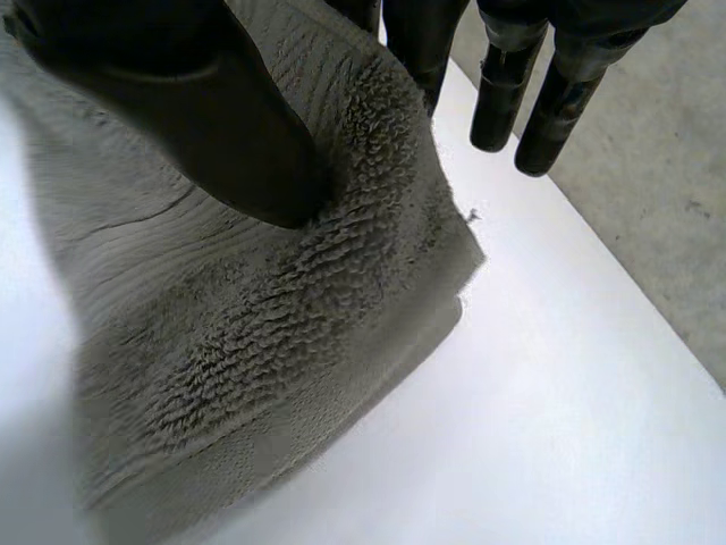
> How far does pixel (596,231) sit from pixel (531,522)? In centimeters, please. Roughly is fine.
Just about 41 centimeters.
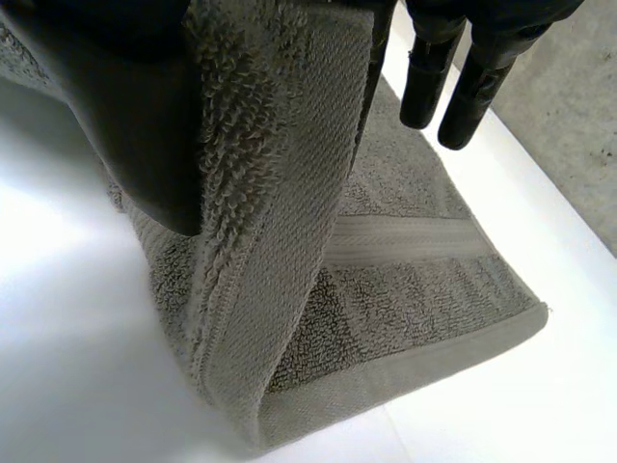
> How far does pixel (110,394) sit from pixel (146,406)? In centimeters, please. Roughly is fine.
Just about 2 centimeters.
